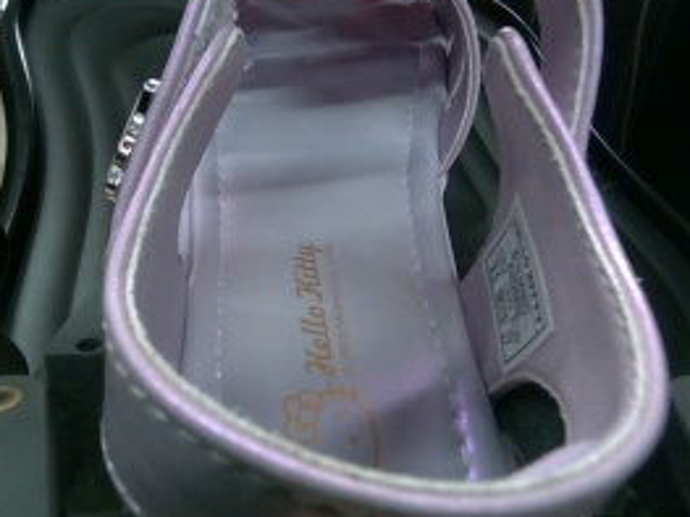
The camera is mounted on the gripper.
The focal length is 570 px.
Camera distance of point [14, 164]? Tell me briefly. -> Point [14, 164] is at a depth of 18.7 centimeters.
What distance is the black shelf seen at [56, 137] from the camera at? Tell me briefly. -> In this image, the depth of the black shelf seen at [56, 137] is roughly 21.0 centimeters.
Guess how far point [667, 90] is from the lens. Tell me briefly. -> Relative to the camera, point [667, 90] sits at a depth of 73.5 centimeters.
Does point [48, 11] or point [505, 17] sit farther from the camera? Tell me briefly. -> Of point [48, 11] and point [505, 17], the one farther from the camera is point [505, 17].
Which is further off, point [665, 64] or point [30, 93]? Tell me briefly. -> In this photo, of point [665, 64] and point [30, 93], the more distant one is point [665, 64].
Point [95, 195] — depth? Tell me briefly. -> Measured from the camera, point [95, 195] is 20.1 centimeters away.
